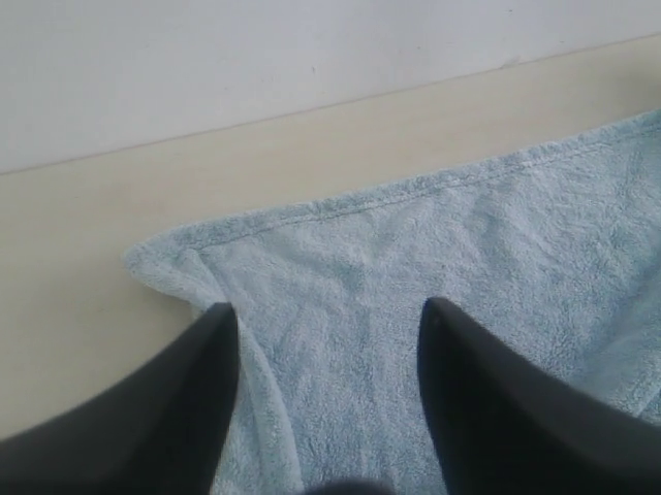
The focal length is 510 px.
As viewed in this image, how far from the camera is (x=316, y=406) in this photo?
33.4cm

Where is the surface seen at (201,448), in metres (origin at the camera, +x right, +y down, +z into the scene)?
(-0.022, 0.039, 0.090)

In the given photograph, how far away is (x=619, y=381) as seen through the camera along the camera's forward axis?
1.088ft

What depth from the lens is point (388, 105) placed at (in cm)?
55.8

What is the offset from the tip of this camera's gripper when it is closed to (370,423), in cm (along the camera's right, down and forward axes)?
(2.5, 9.4, 20.5)

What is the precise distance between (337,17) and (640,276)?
344 mm

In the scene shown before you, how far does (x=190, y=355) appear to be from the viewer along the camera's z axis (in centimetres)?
8.8

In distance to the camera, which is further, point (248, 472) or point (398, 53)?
point (398, 53)

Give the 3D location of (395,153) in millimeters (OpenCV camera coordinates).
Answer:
(66, -71, 503)

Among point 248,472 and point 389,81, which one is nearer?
point 248,472

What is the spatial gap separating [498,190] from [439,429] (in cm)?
37.8

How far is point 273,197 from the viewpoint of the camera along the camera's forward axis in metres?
0.472

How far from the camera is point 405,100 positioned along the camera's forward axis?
1.840 feet

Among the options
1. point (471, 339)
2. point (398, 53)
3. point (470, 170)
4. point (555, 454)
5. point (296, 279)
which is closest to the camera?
point (555, 454)

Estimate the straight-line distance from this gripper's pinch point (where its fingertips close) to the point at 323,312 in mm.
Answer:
262

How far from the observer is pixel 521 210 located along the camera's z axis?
0.435 m

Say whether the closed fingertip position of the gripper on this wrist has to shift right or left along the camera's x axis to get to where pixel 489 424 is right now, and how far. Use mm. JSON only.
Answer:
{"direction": "right", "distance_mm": 23}

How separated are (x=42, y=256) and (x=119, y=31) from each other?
209mm

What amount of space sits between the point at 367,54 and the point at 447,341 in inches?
18.59

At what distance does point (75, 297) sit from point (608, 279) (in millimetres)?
416

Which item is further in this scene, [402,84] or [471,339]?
[402,84]

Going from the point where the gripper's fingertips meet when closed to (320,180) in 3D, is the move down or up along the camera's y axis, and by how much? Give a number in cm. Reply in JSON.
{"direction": "up", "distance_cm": 7.3}

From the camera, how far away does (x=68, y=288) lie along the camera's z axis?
42.4 cm

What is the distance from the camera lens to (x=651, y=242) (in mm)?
403

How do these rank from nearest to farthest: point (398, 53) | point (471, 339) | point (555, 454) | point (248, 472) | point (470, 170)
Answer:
1. point (555, 454)
2. point (471, 339)
3. point (248, 472)
4. point (470, 170)
5. point (398, 53)

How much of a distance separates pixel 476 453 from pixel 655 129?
516 mm

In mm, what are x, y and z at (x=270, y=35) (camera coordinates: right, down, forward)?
(-56, -180, 487)
